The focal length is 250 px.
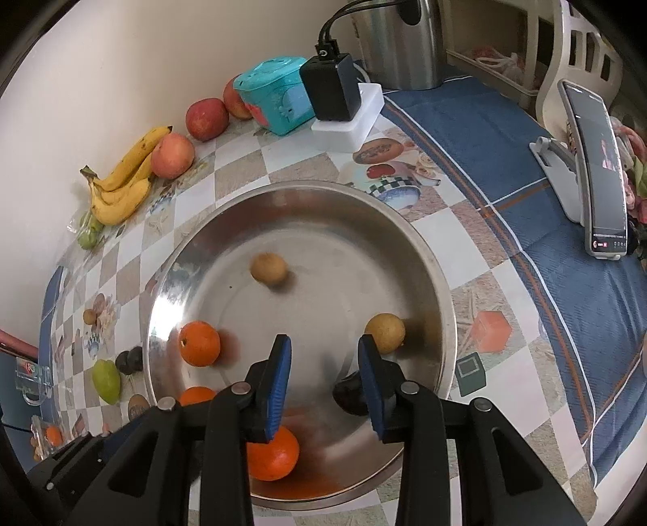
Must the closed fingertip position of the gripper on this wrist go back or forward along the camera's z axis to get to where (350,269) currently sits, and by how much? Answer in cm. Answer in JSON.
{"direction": "forward", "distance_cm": 5.0}

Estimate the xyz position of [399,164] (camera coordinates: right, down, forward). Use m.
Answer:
(0.072, -0.106, 0.206)

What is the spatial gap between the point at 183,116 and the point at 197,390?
0.452m

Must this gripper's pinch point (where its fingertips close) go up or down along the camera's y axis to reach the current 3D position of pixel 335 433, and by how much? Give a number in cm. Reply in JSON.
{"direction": "down", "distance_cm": 6.5}

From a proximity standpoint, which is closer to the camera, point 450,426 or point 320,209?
point 450,426

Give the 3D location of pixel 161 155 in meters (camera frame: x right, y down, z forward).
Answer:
(-0.228, -0.174, 0.265)

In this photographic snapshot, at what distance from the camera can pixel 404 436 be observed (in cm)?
6.5

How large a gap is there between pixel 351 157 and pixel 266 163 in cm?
9.6

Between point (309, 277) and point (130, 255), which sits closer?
point (309, 277)

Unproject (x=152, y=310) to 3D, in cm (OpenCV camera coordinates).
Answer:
(-14.9, 2.8, 17.9)

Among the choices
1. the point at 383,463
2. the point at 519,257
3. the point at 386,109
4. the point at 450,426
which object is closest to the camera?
the point at 450,426

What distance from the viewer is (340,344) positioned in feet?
0.533

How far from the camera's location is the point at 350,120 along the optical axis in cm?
20.5

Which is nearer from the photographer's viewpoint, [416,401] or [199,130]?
[416,401]

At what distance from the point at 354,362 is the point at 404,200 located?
0.436 feet

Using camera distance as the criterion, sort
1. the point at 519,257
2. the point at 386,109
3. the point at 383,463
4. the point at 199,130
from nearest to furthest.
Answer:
the point at 383,463, the point at 519,257, the point at 386,109, the point at 199,130

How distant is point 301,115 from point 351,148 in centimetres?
9.3

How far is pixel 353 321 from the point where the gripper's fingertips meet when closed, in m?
0.042

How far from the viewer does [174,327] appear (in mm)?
190

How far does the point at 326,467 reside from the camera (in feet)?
0.408

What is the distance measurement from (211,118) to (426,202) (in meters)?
0.328

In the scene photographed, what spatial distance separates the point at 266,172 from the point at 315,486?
280 mm

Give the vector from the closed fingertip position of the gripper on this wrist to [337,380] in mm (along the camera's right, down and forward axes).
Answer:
(9, 31, 25)

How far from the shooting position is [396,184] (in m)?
0.198

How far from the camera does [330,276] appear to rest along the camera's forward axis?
183mm

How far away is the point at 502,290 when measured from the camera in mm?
142

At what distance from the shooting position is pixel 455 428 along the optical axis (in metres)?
0.063
